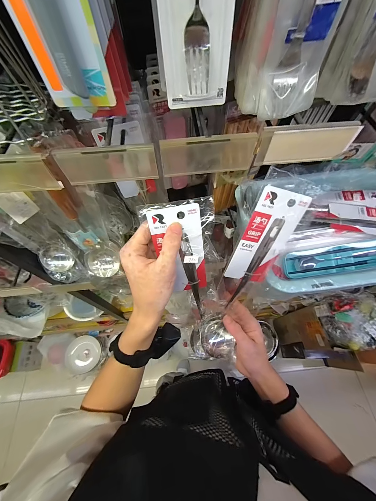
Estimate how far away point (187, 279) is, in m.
0.305
